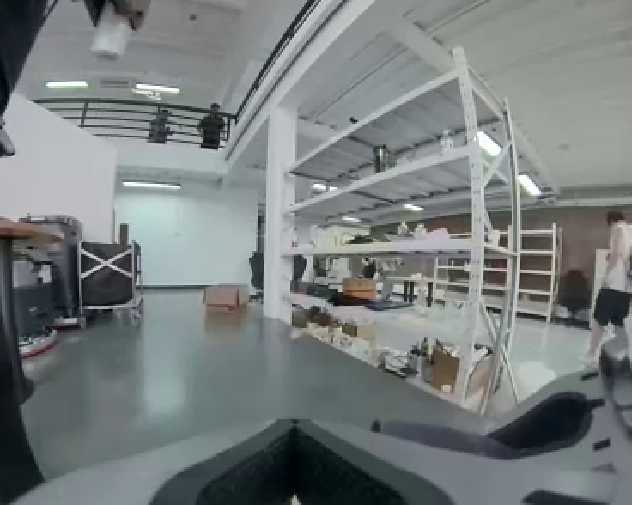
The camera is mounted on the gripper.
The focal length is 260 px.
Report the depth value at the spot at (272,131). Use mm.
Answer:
2768
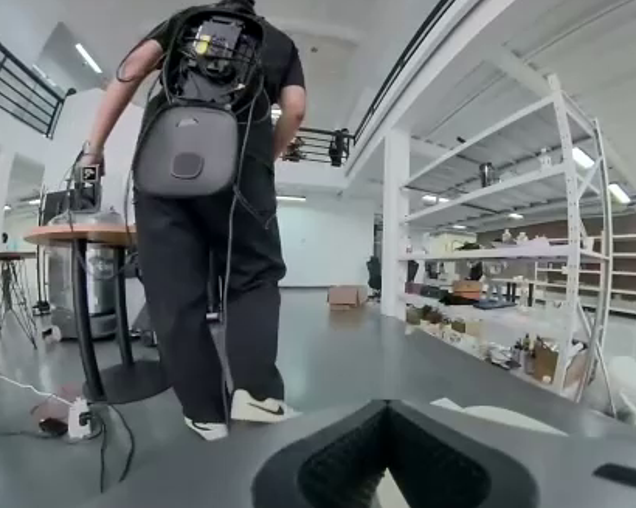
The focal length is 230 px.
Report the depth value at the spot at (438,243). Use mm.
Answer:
2002
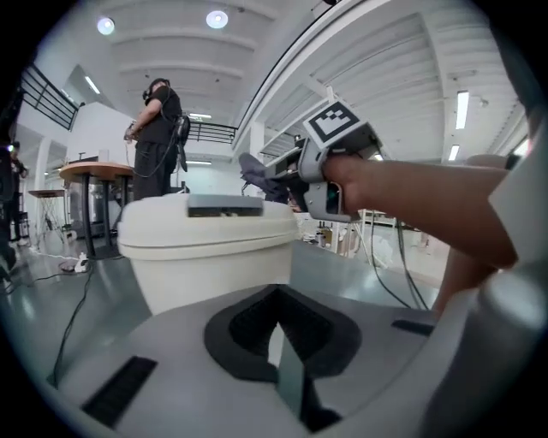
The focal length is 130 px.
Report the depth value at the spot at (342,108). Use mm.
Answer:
116
